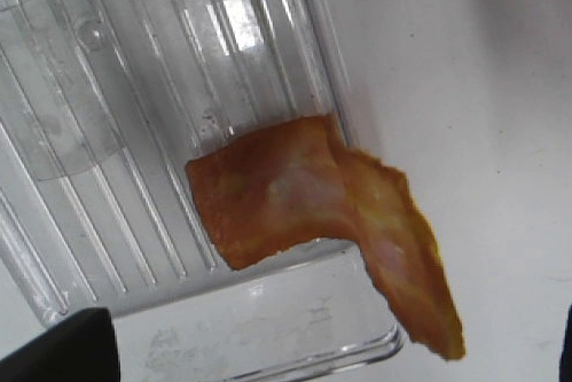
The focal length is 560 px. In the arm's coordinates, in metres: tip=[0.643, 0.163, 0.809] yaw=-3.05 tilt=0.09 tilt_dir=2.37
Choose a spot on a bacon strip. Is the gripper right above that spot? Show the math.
Bacon strip: pixel (284, 187)
Where the gripper would land: (324, 201)
Error right in the picture ≈ -0.013 m
Error up in the picture ≈ 0.004 m
Picture right, in the arm's axes = (cos(yaw), sin(yaw)) = (cos(-3.05), sin(-3.05)) = (-0.996, -0.091)
Picture up, in the arm's axes = (-sin(yaw), cos(yaw)) = (0.091, -0.996)
Move = error right × picture right + error up × picture up = -0.013 × (-0.996, -0.091) + 0.004 × (0.091, -0.996) = (0.013, -0.003) m
New position = tip + move = (0.643, 0.163) + (0.013, -0.003) = (0.656, 0.160) m
Length of the move = √(0.013² + (-0.003)²) = 0.013 m
Lined up (within 0.02 m)? 0.013 < 0.02, so yes
